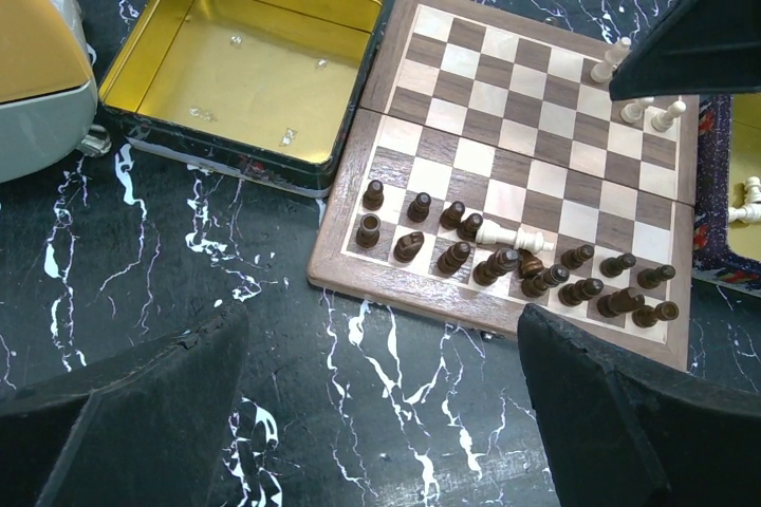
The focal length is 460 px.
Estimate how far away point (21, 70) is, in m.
0.245
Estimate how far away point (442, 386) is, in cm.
33.5
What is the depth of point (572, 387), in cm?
10.6
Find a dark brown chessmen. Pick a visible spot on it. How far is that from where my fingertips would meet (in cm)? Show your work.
Where the fingertips would meet: at (381, 312), depth ≈ 14.9 cm
Dark brown chessmen: at (650, 277), depth ≈ 34.0 cm
Ahead = object depth - fingertip depth = 34.0 - 14.9 = 19.1 cm
Right of the fingertips ≈ 19.8 cm
Down from the fingertips ≈ -0.3 cm
Total distance = √(ahead² + right² + down²) = √(19.1² + 19.8² + (-0.3)²) = 27.5 cm
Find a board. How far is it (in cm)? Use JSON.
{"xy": [523, 158], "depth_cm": 36.8}
